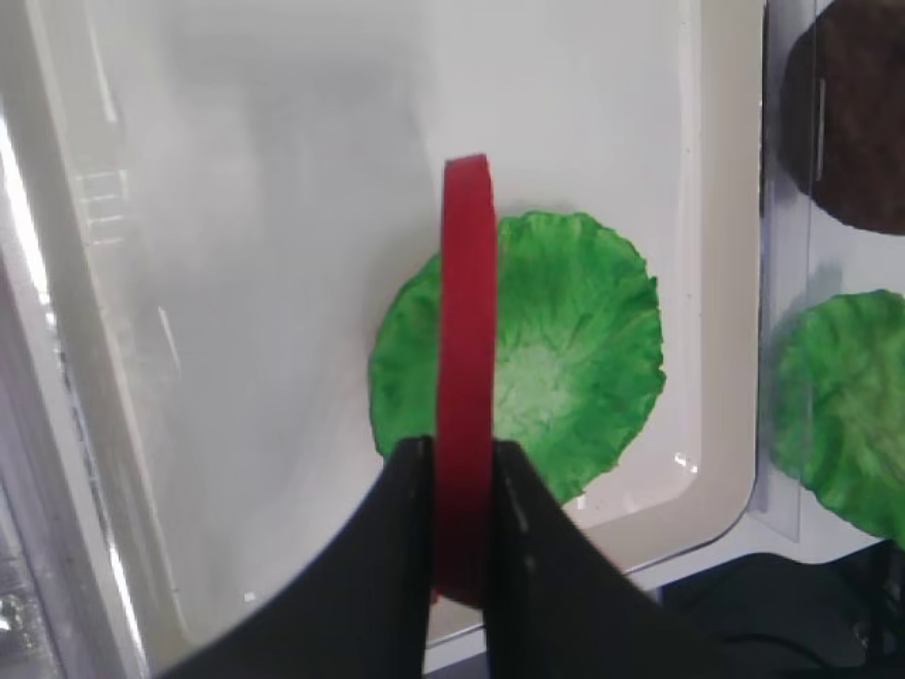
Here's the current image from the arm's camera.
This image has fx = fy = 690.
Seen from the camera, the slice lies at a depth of 100mm.
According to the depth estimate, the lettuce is 262mm from the camera.
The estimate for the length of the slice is 67mm.
